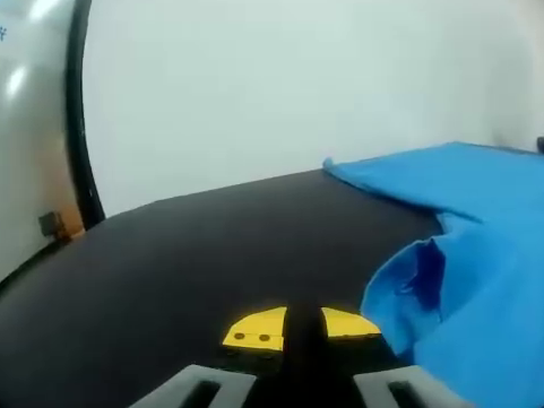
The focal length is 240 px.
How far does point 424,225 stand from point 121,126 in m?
0.708

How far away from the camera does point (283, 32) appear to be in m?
0.514

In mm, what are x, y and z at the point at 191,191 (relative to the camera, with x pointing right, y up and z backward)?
(-215, 32, -614)

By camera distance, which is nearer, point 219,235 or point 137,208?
point 219,235

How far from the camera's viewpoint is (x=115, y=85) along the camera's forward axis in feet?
1.676

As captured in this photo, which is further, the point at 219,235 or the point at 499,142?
the point at 499,142

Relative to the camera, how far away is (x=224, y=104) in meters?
0.561

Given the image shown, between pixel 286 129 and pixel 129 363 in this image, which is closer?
pixel 129 363

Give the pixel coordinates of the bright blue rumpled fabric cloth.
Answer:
(516, 259)

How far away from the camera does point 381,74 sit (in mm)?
554

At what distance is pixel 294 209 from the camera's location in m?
0.309

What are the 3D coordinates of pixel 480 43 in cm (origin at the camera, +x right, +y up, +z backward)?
(78.4, 64.8, -50.1)

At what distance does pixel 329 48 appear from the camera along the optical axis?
0.531 meters

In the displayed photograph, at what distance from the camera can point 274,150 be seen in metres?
0.603

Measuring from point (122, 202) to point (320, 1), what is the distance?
0.800 m

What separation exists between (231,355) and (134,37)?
2.524 ft

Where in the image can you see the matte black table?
(174,270)

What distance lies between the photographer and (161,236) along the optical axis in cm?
30.6

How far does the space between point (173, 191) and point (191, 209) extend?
222 millimetres
